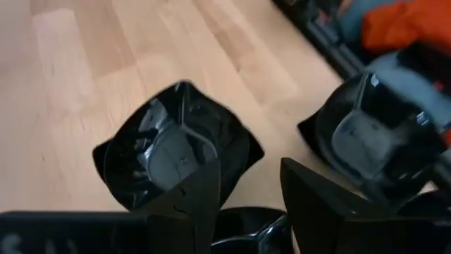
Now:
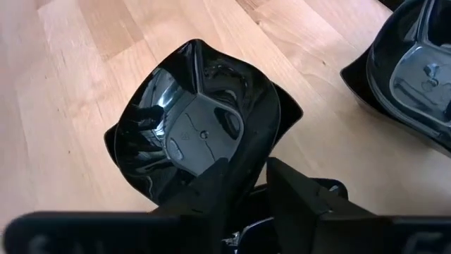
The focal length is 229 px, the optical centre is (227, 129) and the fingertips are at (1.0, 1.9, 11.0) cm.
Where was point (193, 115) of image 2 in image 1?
[175, 143]
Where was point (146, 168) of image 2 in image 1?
[132, 186]
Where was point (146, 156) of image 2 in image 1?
[136, 175]
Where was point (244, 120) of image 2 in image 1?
[219, 152]
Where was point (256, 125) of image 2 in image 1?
[232, 156]
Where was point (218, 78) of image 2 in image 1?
[200, 116]
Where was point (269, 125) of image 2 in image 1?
[241, 157]
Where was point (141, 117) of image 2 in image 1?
[138, 140]
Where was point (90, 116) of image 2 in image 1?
[71, 127]
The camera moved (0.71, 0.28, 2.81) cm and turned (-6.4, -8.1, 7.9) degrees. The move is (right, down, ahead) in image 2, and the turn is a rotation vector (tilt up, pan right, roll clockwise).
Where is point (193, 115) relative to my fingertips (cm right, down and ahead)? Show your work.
In image 1: (175, 143)
Lens distortion: small
With the camera's turn undone = (175, 143) rotated by (6.4, 8.1, -7.9) degrees = (209, 122)
Disparity in x = 209 - 193 = 16 px
Pixels from centre = 209 - 227 = -18 px
Depth = (focal length * move right - pixels from centre * move ahead) / disparity = (229 * 0.71 - (-18) * 2.81) / 16 = (162.59 - (-50.58)) / 16 = 213.17 / 16 = 13.3 cm
Right of the camera = (x - centre x) * depth / focal length = (193 - 227) * 13.3 / 229 = -2.0 cm
Down from the camera = (y - centre y) * depth / focal length = (115 - 129) * 13.3 / 229 = -0.8 cm
From the fingertips = (right, down, depth) - fingertips = (-2.0, -0.8, 13.3) - (1.0, 1.9, 11.0) = (-3.0, -2.7, 2.3) cm
If I closed now, would that point be between the fingertips? no
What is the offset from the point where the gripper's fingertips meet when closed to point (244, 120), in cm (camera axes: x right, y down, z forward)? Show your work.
In image 1: (219, 152)
Lens distortion: small
With the camera's turn undone = (219, 152) rotated by (6.4, 8.1, -7.9) degrees = (253, 125)
Disparity in x = 253 - 244 = 9 px, too small to triangulate
Depth by eye: about 11.8 cm
Right of the camera = (x - centre x) * depth / focal length = (244 - 227) * 11.8 / 229 = 0.9 cm
Down from the camera = (y - centre y) * depth / focal length = (120 - 129) * 11.8 / 229 = -0.5 cm
From the fingertips = (right, down, depth) - fingertips = (0.9, -0.5, 11.8) - (1.0, 1.9, 11.0) = (-0.1, -2.4, 0.8) cm
If I closed now, would that point be between the fingertips? no
